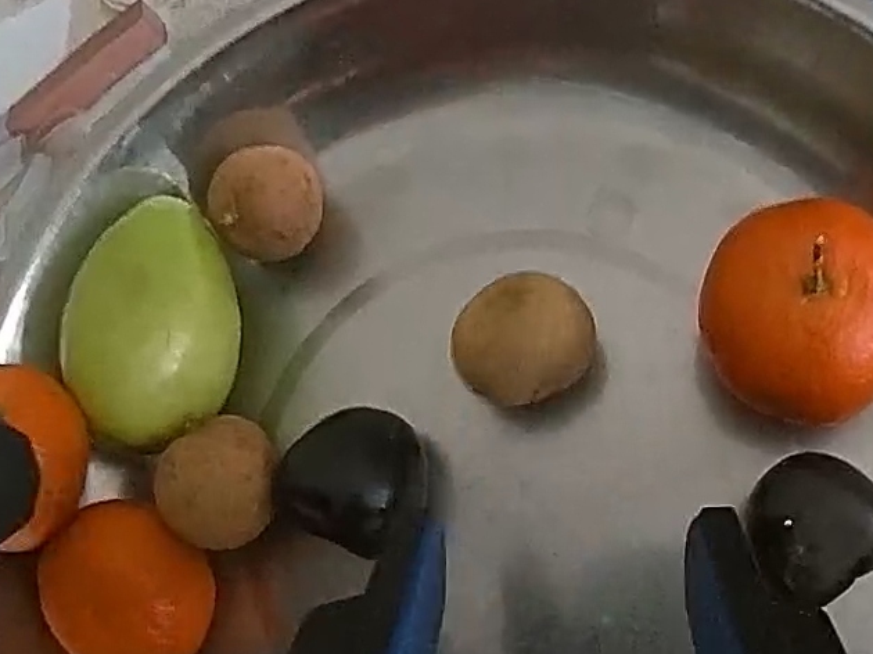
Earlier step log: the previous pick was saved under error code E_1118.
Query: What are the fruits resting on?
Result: A shiny metal basin or tray
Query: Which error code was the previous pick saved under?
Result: The previous pick was saved under error code E_1118.
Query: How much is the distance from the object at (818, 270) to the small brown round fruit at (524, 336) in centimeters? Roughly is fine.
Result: ~5cm
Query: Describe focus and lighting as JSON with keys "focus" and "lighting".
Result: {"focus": "slightly soft", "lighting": "dim and uneven"}
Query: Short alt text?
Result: Gripper above assorted fruit in a metal basin
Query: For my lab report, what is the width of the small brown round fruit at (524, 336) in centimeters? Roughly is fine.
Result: ~3cm
